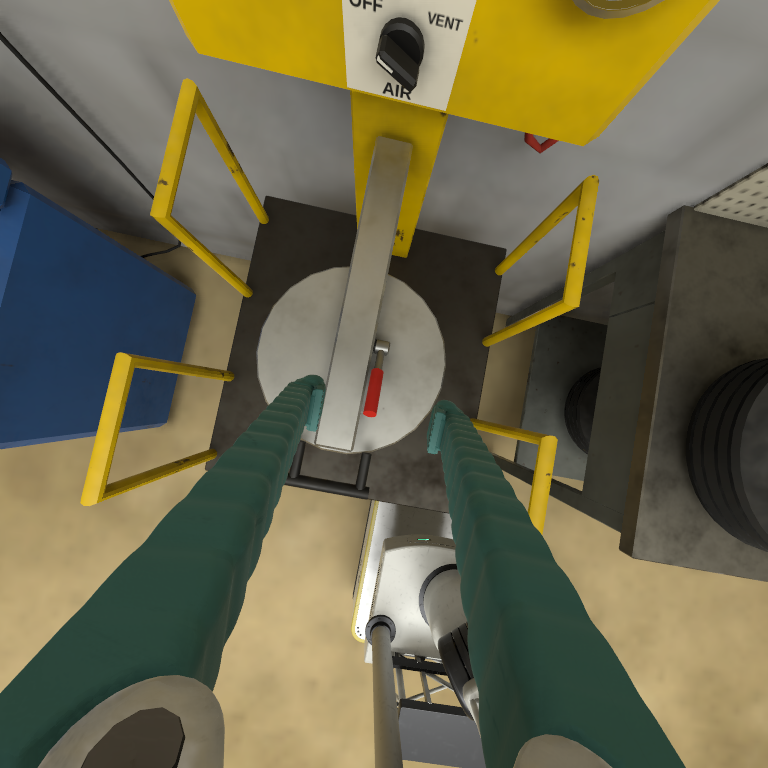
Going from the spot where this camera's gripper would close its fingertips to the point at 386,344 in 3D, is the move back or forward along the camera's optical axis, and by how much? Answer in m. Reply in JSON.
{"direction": "forward", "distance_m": 0.102}

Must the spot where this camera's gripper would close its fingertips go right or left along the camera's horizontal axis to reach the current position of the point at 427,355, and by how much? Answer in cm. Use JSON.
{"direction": "right", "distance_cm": 6.7}

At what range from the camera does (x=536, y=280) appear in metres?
1.16

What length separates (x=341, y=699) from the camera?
145.2 centimetres

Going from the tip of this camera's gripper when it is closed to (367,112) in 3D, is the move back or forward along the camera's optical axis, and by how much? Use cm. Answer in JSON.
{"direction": "forward", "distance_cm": 8.7}

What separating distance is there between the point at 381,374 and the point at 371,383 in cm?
1.9

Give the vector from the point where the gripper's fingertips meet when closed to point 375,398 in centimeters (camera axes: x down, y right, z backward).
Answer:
(-1.1, -0.3, -5.9)

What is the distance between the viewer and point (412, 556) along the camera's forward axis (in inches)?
36.58

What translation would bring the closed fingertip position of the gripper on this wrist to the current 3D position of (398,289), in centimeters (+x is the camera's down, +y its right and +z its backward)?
(-15.9, 2.7, -13.1)

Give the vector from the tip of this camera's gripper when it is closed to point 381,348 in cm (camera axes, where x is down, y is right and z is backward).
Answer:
(-7.4, 0.4, -10.1)

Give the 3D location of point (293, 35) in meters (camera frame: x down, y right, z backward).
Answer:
(-0.316, -0.082, -0.282)

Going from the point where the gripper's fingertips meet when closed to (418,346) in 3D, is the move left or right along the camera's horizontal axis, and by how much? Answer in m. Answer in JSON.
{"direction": "right", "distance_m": 0.055}

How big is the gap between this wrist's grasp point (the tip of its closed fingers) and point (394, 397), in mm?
127

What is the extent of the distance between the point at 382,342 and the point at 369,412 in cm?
10.1

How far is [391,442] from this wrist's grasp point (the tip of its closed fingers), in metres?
0.13

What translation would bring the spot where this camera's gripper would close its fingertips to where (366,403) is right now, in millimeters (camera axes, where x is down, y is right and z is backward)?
(-5, -13, -57)

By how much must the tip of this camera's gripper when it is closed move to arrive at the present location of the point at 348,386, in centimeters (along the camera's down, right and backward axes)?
(-2.5, -3.8, -9.2)

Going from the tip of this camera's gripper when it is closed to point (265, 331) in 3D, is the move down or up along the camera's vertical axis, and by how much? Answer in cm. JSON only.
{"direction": "up", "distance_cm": 9.9}

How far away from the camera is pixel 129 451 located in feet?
4.75
